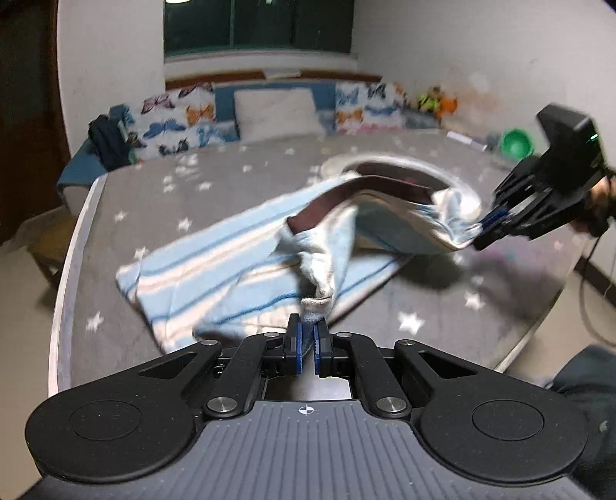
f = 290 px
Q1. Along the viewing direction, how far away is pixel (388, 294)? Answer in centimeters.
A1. 29.3 centimeters.

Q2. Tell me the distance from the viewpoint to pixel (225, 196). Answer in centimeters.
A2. 43.8 centimeters.

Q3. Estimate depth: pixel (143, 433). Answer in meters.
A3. 0.044 meters.

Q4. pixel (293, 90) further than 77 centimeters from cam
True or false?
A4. True.

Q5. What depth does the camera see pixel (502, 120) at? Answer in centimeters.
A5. 165.3 centimeters.

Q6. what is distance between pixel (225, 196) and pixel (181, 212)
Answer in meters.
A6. 0.077 meters.

